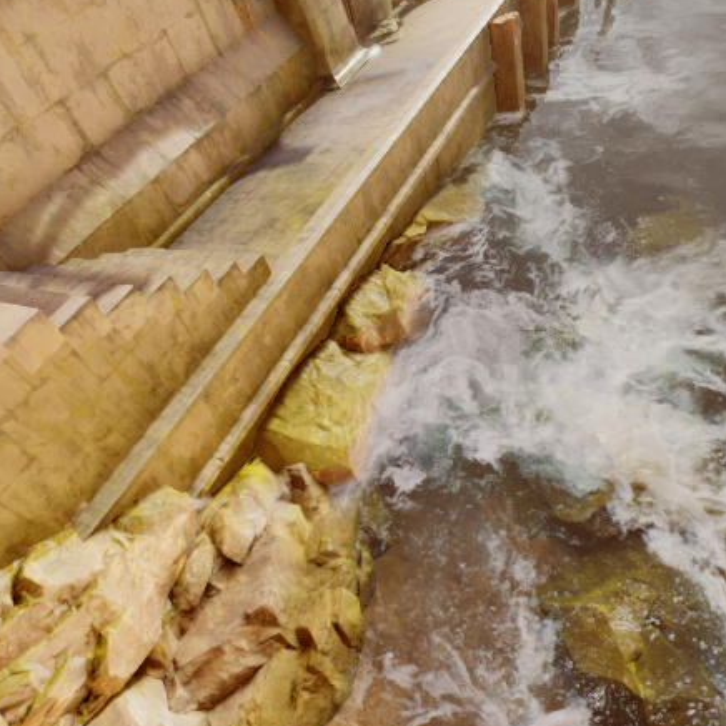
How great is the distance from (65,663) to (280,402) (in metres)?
3.05

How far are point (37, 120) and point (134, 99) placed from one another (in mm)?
1403

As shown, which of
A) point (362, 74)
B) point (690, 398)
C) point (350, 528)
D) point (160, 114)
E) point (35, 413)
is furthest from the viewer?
point (362, 74)

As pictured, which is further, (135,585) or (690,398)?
(690,398)

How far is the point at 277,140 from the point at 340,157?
67.0 inches

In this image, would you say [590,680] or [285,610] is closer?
[590,680]

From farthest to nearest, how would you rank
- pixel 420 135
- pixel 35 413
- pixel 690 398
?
pixel 420 135 > pixel 690 398 > pixel 35 413

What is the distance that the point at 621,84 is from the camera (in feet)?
38.0

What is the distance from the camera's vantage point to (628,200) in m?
8.89

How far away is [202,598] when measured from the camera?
177 inches

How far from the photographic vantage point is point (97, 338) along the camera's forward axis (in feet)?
13.4

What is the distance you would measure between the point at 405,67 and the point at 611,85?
5287 mm

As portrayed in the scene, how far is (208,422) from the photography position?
5035 mm

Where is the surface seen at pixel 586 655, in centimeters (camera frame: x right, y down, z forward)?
(166, 219, 403)

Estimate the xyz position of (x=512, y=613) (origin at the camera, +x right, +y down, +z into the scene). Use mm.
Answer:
(1239, 2112, 4497)

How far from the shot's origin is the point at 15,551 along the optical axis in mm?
3751

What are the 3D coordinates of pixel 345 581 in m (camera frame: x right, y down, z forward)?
(-0.17, 1.98, 4.74)

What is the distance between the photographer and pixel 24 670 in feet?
11.1

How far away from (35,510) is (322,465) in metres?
2.57

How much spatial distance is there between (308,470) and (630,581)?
297 cm

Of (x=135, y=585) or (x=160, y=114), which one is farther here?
(x=160, y=114)

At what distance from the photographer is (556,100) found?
11920 millimetres

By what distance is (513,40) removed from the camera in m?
9.38
